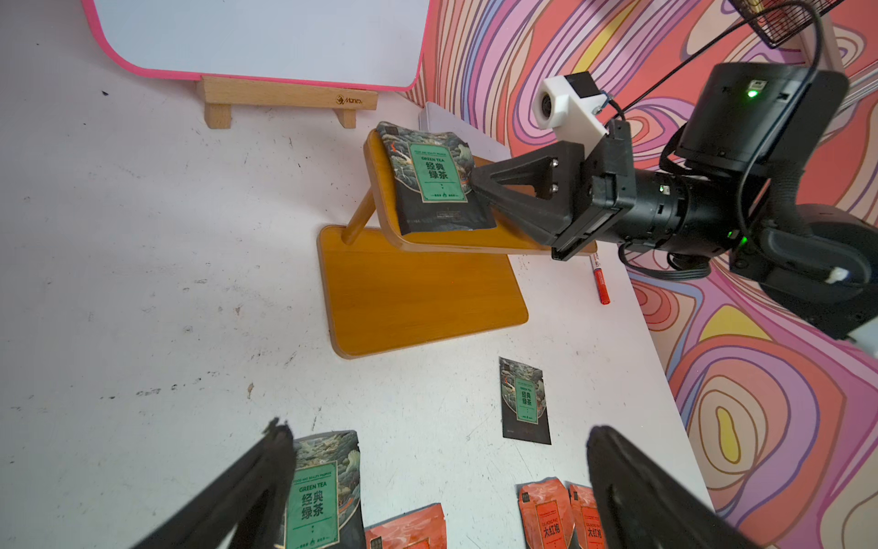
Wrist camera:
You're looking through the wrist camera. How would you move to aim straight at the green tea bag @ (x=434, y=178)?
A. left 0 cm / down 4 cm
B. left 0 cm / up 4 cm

B

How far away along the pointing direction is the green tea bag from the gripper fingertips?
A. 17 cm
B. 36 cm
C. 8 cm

A

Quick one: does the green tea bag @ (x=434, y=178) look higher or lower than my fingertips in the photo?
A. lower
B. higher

B

